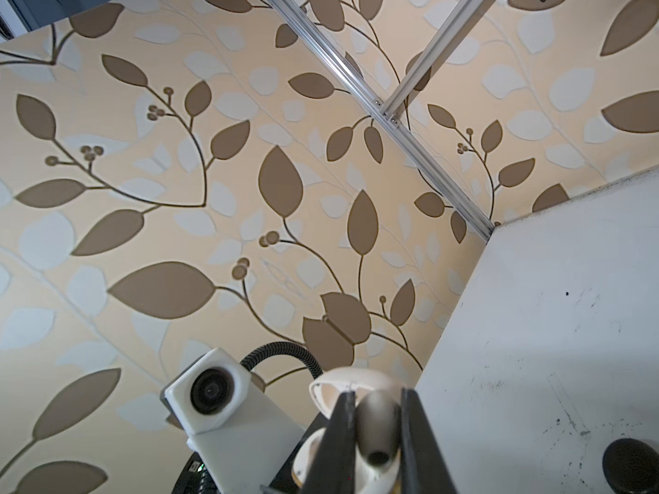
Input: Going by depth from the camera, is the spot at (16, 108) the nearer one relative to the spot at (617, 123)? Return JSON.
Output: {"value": false}
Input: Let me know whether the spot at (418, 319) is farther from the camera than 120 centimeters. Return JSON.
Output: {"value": false}
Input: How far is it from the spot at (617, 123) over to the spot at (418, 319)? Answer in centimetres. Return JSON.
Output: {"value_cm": 53.8}
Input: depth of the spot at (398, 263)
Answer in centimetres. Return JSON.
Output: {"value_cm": 75.5}
